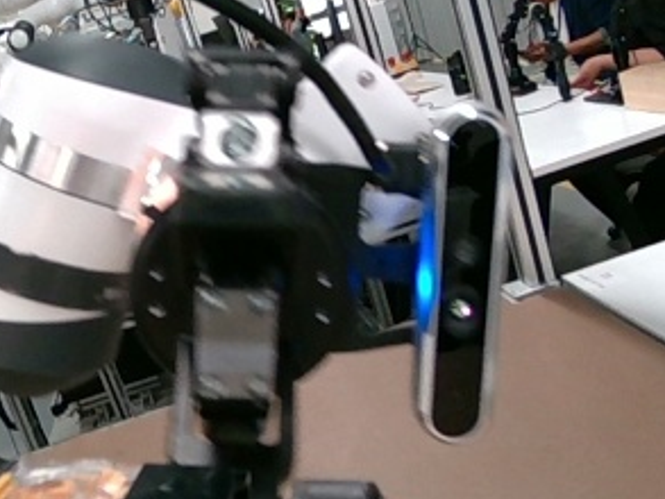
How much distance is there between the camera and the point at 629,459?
835 millimetres

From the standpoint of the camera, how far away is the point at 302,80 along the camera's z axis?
10.82 inches

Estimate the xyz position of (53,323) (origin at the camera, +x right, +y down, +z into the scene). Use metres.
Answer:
(-0.110, 0.029, 0.339)

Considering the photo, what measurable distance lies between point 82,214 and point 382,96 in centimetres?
12.1

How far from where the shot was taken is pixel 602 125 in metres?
2.106

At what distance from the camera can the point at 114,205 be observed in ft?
1.044

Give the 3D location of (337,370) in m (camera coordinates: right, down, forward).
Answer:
(0.003, 0.163, 1.197)

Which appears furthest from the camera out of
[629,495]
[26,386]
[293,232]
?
[629,495]

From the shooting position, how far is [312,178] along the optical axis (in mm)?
247

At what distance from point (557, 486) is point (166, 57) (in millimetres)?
641

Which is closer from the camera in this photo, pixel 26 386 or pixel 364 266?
pixel 364 266

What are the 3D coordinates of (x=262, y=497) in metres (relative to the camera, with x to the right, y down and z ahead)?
(-0.012, 0.043, 0.151)

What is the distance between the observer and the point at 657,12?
2.030 meters

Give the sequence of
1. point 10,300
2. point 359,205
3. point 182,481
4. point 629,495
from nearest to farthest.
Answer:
point 182,481 < point 359,205 < point 10,300 < point 629,495

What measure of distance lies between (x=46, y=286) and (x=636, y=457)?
0.661 metres

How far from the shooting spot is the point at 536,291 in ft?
4.160

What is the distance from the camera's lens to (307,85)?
27.7 centimetres

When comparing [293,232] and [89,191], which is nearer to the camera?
[293,232]

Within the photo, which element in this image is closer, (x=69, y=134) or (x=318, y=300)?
(x=318, y=300)

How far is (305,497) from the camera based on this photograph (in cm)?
14.7

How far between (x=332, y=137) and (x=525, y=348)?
35.24 inches

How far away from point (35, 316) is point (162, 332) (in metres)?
0.119

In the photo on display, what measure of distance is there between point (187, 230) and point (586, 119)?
213.5 centimetres
